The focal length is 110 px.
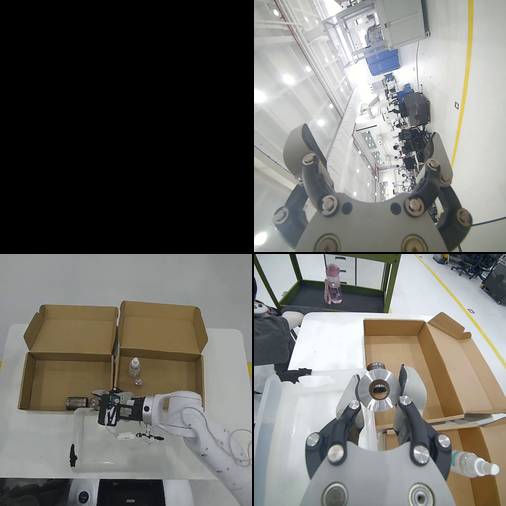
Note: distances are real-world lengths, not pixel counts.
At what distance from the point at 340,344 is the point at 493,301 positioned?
350.6 cm

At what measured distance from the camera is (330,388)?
29.1 cm

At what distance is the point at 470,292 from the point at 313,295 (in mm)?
3031

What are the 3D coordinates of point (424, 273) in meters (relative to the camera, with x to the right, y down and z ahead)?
(1.007, -2.428, 2.308)

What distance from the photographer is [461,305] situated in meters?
1.81

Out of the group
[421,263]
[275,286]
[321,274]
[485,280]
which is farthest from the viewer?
[421,263]

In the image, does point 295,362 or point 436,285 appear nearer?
point 295,362

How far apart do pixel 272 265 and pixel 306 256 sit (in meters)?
0.66

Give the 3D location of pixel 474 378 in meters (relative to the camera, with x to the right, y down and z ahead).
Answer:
(0.327, -0.003, 0.367)

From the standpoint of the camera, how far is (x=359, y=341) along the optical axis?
39.7 cm

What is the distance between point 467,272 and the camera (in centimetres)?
263.0

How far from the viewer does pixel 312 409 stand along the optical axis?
11.36 inches

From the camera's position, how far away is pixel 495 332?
1578 mm

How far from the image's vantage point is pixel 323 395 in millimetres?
305

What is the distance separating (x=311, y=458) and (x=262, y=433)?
0.665 ft

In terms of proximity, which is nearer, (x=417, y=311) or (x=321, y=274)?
(x=417, y=311)

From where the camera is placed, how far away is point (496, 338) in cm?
150.5

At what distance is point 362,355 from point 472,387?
0.36m

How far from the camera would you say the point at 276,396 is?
0.750 ft

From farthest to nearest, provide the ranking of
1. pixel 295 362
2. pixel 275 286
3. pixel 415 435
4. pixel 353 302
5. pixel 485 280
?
1. pixel 485 280
2. pixel 275 286
3. pixel 353 302
4. pixel 295 362
5. pixel 415 435

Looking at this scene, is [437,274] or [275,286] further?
[437,274]

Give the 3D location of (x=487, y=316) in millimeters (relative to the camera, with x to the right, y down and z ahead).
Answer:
(1901, -1111, 1756)

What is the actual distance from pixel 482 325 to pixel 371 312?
1.93 m
